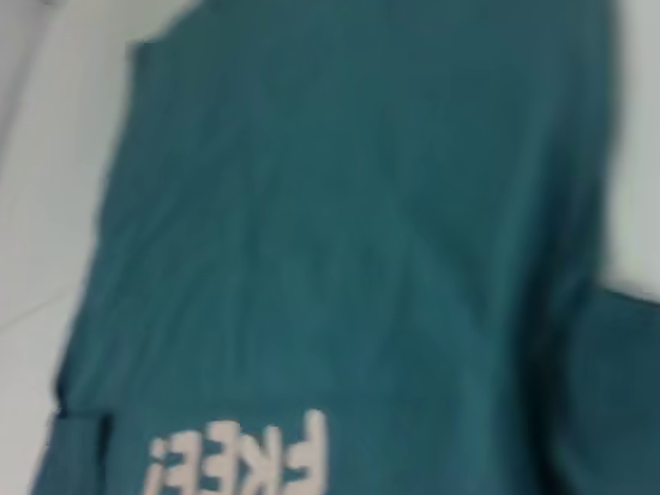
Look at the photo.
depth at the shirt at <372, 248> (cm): 41.4
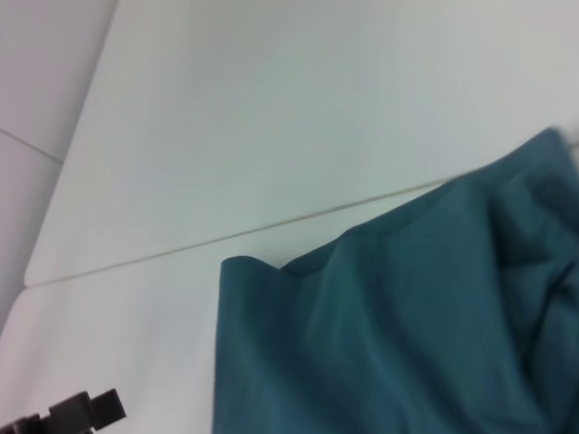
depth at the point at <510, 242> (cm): 33.8
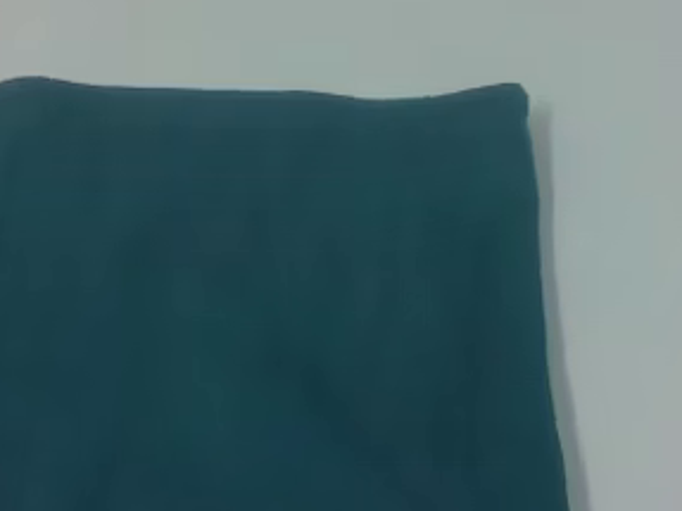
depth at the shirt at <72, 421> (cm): 37.4
